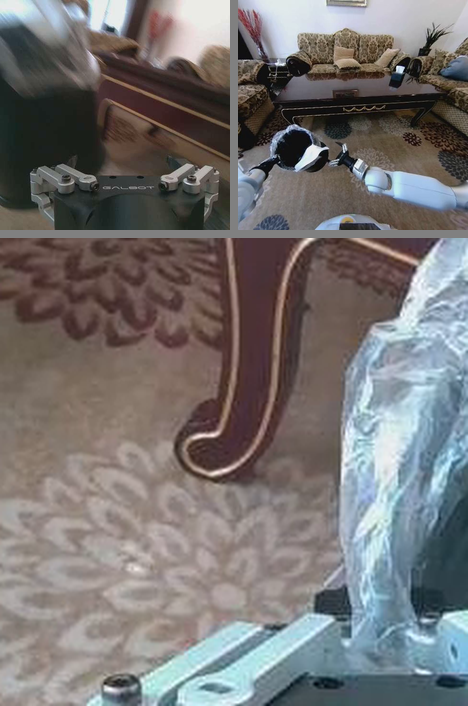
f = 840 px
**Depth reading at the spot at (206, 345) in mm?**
1078

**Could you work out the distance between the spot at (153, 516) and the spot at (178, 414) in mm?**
164

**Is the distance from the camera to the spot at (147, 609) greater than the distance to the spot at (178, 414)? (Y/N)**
N

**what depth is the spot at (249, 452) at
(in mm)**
861

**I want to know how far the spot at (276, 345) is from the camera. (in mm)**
782

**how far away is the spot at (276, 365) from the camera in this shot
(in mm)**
797

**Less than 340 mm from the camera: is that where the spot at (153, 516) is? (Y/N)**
N

